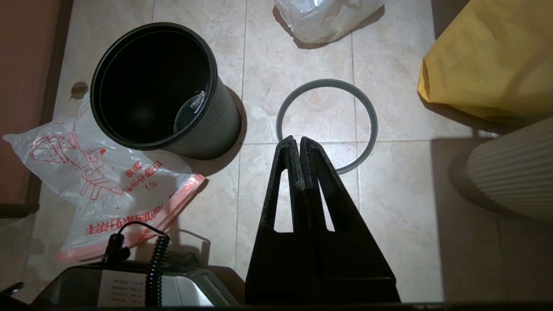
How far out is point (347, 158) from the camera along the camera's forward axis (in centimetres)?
70.5

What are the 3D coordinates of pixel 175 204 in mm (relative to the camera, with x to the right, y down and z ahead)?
(-258, 125, 710)

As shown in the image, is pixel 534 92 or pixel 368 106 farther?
pixel 368 106

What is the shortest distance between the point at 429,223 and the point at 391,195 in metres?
0.105

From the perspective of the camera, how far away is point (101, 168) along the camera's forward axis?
2.349ft

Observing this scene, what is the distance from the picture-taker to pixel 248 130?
759 millimetres

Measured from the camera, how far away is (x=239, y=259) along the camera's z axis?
698 millimetres

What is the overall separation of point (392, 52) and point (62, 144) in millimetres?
894

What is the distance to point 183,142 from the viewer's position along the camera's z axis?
0.530 meters

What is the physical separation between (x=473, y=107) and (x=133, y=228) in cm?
86.2

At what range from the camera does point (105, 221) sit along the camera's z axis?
717 millimetres

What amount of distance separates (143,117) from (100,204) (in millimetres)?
270

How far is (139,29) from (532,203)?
0.770 m

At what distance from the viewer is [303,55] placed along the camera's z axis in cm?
77.1

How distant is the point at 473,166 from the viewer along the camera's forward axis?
0.549 meters

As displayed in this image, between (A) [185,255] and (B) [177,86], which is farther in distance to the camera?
(B) [177,86]

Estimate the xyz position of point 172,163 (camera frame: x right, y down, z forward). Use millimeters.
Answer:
(-261, 19, 695)

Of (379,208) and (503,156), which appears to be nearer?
(503,156)

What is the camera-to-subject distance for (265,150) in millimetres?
742

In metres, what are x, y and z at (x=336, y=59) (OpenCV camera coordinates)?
(0.163, -0.261, 0.754)

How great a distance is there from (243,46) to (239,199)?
435mm
